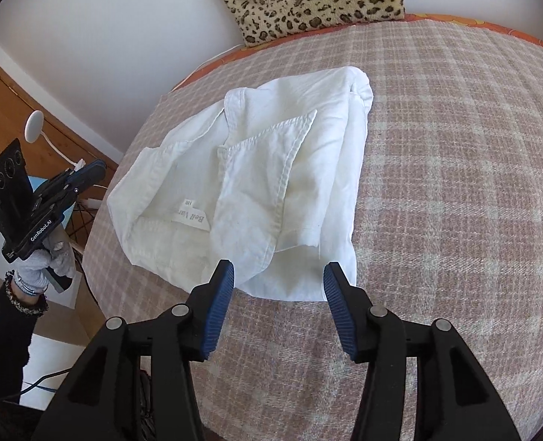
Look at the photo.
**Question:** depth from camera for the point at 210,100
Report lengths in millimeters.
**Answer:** ~405 millimeters

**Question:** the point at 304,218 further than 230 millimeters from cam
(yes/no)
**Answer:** No

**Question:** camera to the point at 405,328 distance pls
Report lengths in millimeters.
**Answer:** ~65 millimeters

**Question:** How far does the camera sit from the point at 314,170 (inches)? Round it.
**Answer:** ~5 inches

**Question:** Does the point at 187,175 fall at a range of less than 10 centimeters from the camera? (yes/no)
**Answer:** No

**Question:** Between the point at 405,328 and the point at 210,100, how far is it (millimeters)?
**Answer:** ~473 millimeters

